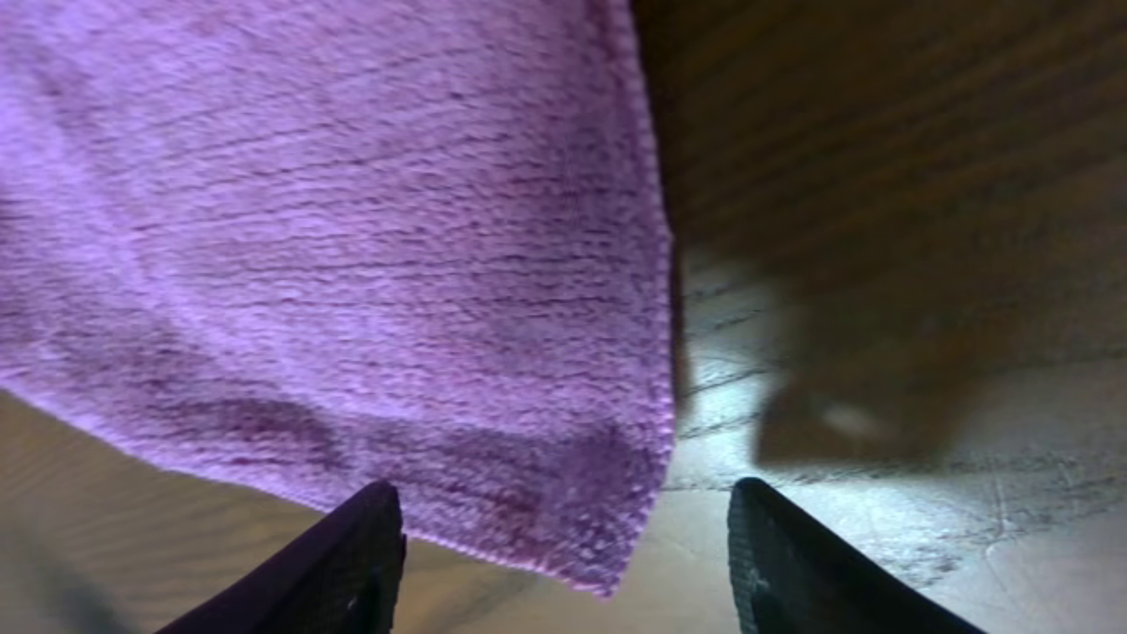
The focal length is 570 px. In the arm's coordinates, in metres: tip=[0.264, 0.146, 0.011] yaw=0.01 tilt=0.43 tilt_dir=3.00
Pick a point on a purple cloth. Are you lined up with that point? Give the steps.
Purple cloth: at (335, 236)
Where the gripper would land: (598, 462)
Error right in the picture: about -0.062 m
Error up in the picture: about 0.038 m
Picture right, in the arm's axes = (cos(yaw), sin(yaw)) = (cos(0.01), sin(0.01)) = (1.000, 0.010)
Picture up, in the arm's axes = (-sin(yaw), cos(yaw)) = (-0.010, 1.000)
Move = error right * picture right + error up * picture up = -0.062 * (1.000, 0.010) + 0.038 * (-0.010, 1.000) = (-0.062, 0.037) m
Goal = tip + move = (0.264, 0.146) + (-0.062, 0.037) = (0.202, 0.183) m
Distance to move = sqrt((-0.062)^2 + 0.037^2) = 0.072 m
Lined up (within 0.02 m)? 0.072 >= 0.02, so no
